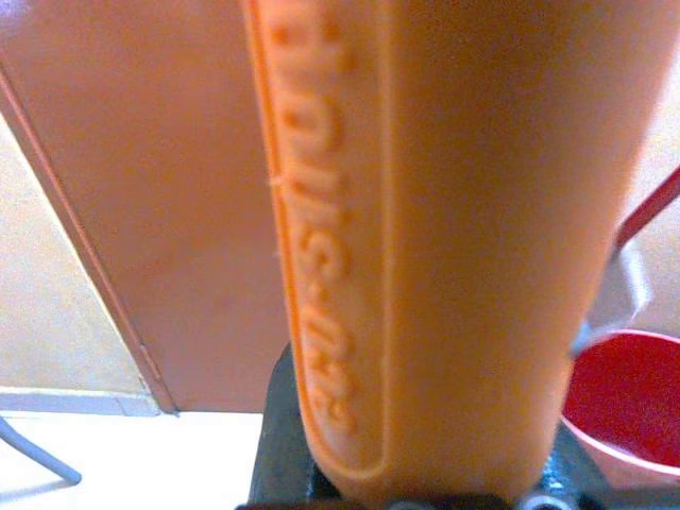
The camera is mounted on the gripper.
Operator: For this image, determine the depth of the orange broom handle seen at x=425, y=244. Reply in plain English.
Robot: The camera is 2.0 inches from the orange broom handle seen at x=425, y=244.
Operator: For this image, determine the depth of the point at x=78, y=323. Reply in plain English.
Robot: The camera is 36.8 inches from the point at x=78, y=323.
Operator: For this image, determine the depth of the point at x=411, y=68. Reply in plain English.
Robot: The camera is 1.7 inches from the point at x=411, y=68.
